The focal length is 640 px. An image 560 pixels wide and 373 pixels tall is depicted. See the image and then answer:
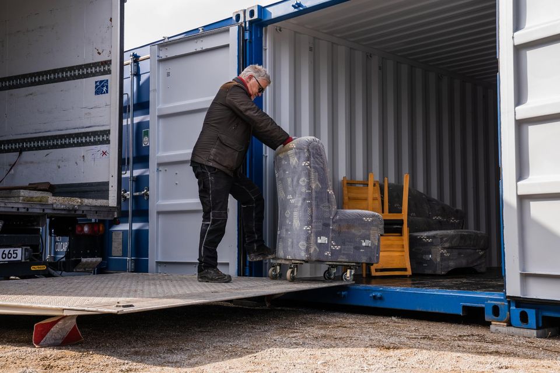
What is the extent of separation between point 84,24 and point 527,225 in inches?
175

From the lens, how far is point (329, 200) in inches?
206

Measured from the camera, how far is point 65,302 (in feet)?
12.1

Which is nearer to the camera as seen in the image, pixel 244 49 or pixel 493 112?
pixel 244 49

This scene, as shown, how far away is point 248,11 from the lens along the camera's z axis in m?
6.22

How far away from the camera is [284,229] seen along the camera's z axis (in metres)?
5.37

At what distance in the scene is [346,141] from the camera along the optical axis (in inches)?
281

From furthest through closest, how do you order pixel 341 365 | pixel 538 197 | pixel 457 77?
1. pixel 457 77
2. pixel 538 197
3. pixel 341 365

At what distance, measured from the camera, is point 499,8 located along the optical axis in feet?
14.4

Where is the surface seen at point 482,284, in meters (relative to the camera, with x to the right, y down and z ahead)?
(1.74, 0.84, 5.50)

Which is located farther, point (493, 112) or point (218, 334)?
point (493, 112)

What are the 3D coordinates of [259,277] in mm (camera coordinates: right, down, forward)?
(-183, 832, 5848)

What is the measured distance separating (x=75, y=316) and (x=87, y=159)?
8.84 feet

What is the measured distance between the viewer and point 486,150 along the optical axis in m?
9.77

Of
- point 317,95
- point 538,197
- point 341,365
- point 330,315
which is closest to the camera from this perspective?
point 341,365

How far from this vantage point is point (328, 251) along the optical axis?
520cm

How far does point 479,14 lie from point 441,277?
9.17 ft

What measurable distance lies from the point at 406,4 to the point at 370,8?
363 mm

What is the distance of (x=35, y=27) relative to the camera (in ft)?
21.5

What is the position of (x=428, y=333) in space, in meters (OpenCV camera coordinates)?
(1.02, 1.01, 4.40)

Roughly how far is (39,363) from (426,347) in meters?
2.18

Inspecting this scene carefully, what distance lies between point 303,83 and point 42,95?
264cm
